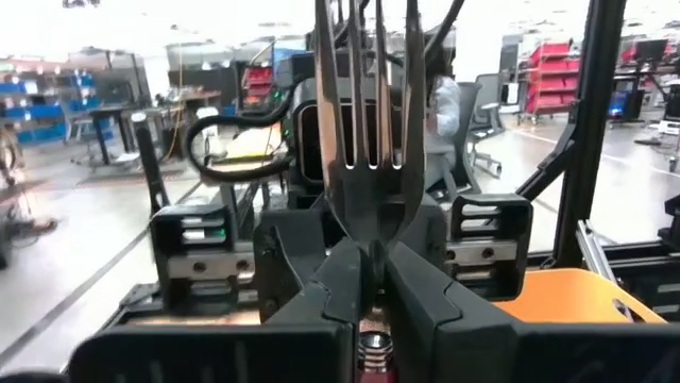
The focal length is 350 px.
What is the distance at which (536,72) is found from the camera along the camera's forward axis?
4647 mm

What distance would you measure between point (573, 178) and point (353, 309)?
57.4 cm

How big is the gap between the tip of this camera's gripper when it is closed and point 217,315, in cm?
10.5

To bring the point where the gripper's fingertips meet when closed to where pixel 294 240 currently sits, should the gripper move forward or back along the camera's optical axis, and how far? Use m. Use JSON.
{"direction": "forward", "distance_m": 0.041}

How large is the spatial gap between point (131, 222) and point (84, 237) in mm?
391

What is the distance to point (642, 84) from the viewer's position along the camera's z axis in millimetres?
4835

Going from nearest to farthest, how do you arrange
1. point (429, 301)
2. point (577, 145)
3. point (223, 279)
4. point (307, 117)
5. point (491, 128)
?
point (429, 301), point (223, 279), point (307, 117), point (577, 145), point (491, 128)

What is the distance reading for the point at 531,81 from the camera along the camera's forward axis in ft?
15.288

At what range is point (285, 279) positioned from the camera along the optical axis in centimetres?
15.1

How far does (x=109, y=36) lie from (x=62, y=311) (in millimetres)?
3794

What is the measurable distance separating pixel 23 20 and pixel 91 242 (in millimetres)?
2982

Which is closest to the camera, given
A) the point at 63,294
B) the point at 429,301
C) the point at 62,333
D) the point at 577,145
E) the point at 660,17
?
the point at 429,301

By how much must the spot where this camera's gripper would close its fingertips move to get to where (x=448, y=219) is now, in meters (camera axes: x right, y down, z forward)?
(0.044, -0.006, 0.066)

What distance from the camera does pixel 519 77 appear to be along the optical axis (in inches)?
181.77

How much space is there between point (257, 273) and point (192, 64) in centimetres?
493.9

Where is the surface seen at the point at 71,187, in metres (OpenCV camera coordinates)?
(-3.656, -0.088, 4.601)

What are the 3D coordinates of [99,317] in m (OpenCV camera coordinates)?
(-1.460, 0.740, 2.047)

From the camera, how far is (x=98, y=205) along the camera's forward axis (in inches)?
152.00

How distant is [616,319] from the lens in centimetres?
40.5

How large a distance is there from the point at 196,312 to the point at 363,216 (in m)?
0.125

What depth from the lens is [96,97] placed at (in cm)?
457.6

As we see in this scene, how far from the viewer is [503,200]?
6.59 inches

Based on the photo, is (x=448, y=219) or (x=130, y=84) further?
(x=130, y=84)

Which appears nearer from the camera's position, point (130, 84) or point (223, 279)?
point (223, 279)

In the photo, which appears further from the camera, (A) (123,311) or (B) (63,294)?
(B) (63,294)

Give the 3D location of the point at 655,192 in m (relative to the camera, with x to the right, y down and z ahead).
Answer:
(2.958, -0.021, 3.219)

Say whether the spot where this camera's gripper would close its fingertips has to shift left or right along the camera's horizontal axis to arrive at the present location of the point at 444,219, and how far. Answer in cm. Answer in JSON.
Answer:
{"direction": "right", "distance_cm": 3.7}
